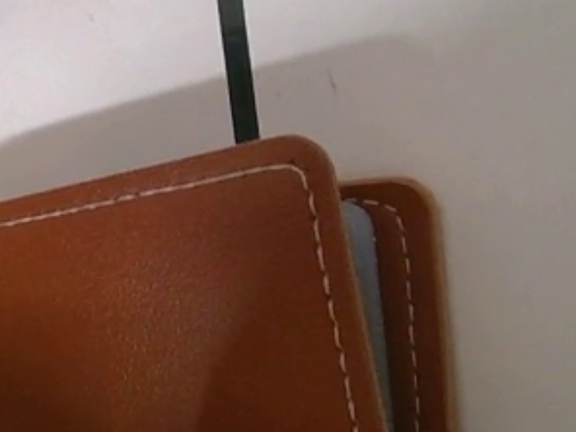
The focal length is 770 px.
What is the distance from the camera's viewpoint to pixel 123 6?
0.12 meters

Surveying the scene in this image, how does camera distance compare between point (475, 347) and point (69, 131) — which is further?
point (69, 131)

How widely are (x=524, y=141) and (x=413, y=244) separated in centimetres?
1.8

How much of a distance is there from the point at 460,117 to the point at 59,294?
0.06 m

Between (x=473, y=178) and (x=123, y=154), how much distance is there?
5.2 centimetres

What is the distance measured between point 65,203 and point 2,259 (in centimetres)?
1.6

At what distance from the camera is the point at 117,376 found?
100 mm

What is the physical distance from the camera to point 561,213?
9.4cm

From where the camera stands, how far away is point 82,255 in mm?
101

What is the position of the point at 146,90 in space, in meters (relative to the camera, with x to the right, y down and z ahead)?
(-0.021, -0.019, 0.115)

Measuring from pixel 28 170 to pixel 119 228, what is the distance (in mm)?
37

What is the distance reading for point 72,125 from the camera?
12.1 centimetres

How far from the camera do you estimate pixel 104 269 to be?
0.326 feet

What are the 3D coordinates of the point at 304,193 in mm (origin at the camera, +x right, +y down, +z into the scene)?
(2, -2, 85)

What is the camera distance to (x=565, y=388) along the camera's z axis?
0.10 metres

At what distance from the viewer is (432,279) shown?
0.10m

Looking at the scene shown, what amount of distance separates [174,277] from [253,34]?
3.6 centimetres

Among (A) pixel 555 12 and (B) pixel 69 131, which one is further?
(B) pixel 69 131

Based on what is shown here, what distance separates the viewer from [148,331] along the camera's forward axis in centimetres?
9.7

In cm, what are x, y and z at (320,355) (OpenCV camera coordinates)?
(0.3, 1.5, 8.7)

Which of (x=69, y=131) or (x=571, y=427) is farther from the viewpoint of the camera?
(x=69, y=131)
